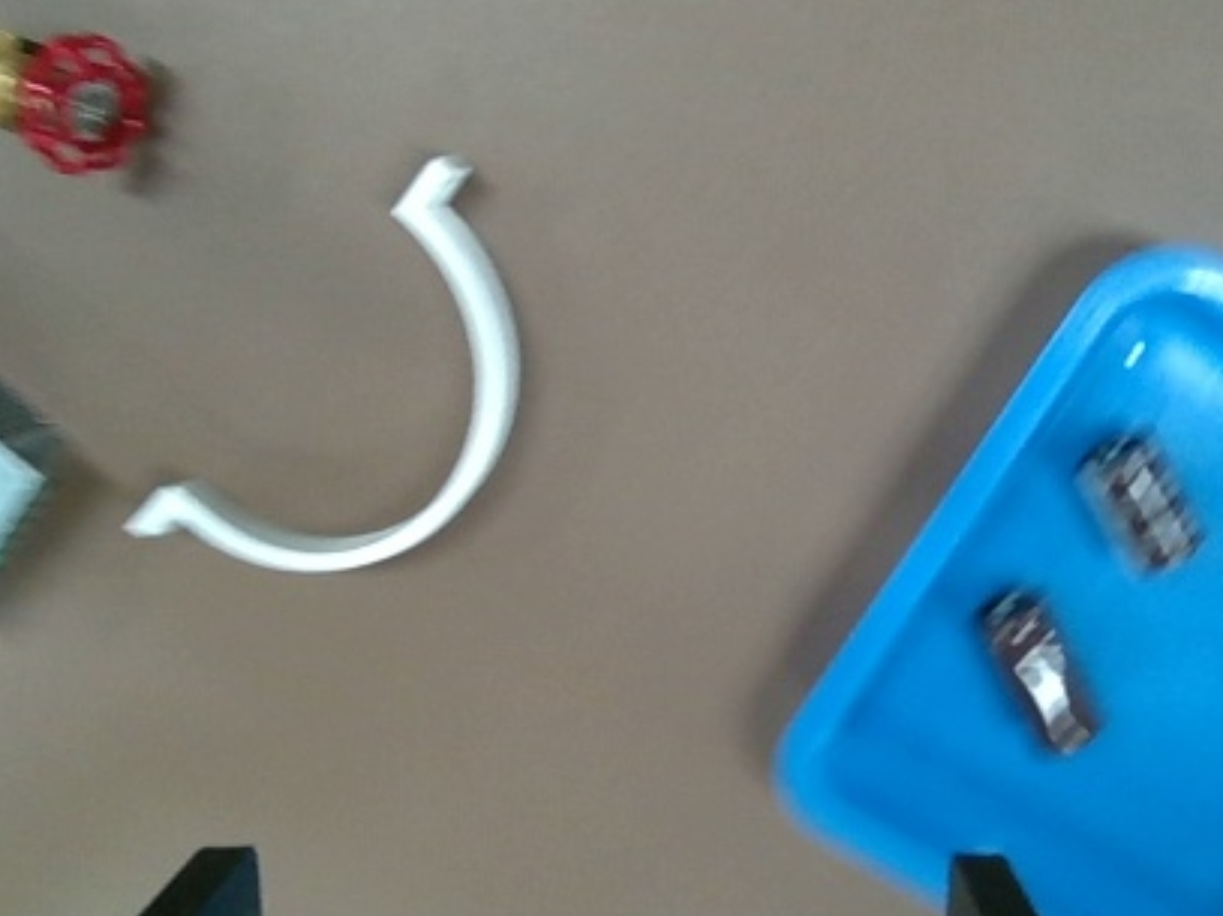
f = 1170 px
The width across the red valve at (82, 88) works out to 4.5 centimeters.
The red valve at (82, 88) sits 41.5 centimeters from the camera.
